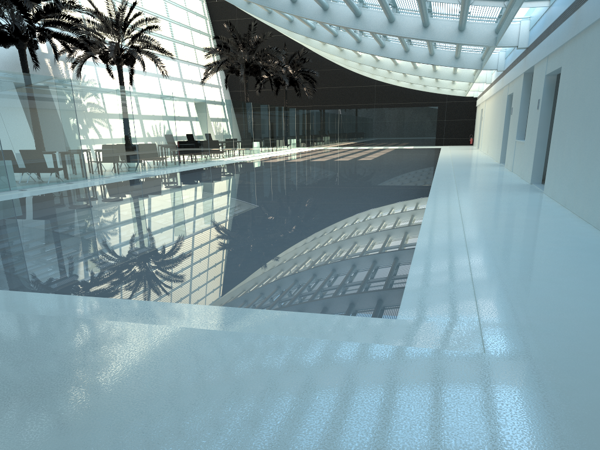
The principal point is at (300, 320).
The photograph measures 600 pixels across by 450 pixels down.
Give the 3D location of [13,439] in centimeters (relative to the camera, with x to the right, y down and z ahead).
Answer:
(-125, 52, 222)

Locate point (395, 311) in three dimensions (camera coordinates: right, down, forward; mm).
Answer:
(717, -65, 3826)

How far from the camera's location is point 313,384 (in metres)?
2.66

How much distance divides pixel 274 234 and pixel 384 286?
2.66m

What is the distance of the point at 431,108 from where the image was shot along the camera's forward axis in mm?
35845

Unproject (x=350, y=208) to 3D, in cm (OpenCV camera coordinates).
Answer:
(87, -192, 881)

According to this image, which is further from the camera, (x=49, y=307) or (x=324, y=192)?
(x=324, y=192)

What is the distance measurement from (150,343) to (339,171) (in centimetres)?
1466

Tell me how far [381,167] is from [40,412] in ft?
56.2

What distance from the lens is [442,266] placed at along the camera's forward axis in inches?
196

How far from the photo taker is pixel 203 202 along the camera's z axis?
32.6 ft

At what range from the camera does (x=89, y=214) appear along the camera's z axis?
874cm

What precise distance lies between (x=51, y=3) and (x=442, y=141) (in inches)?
1100

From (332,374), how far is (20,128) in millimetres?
12762

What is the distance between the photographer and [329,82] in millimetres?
38243

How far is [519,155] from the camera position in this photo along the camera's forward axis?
546 inches

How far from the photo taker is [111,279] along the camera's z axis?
4.81m

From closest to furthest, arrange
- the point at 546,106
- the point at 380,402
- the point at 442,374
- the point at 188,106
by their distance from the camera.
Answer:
1. the point at 380,402
2. the point at 442,374
3. the point at 546,106
4. the point at 188,106

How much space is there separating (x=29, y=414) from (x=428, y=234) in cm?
531

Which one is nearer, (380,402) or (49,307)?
(380,402)

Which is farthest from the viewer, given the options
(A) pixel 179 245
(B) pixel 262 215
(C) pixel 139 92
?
(C) pixel 139 92

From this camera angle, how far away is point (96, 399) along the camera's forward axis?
2537 mm

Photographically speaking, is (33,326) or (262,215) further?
(262,215)
